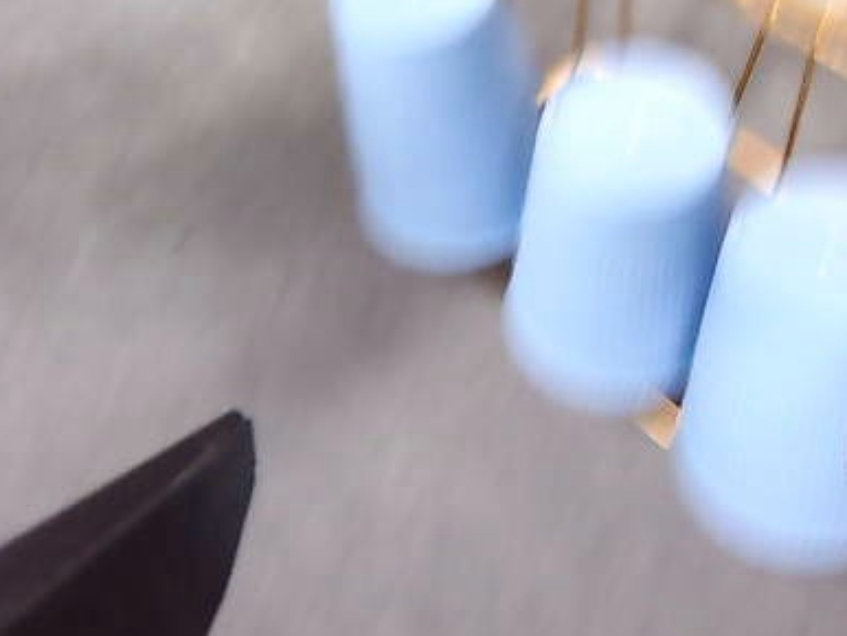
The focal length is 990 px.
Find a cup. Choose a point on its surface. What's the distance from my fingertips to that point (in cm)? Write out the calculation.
Where the fingertips would meet: pixel (560, 440), depth ≈ 12.3 cm
Cup: pixel (435, 73), depth ≈ 30.7 cm
Ahead = object depth − fingertip depth = 30.7 − 12.3 = 18.4 cm
Right of the fingertips ≈ -3.7 cm
Down from the fingertips ≈ -7.0 cm
Straight-line distance = √(ahead² + right² + down²) = √(18.4² + (-3.7)² + (-7.0)²) = 20.0 cm
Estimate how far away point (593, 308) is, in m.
0.302
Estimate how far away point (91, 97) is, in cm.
49.1
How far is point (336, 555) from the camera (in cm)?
36.8
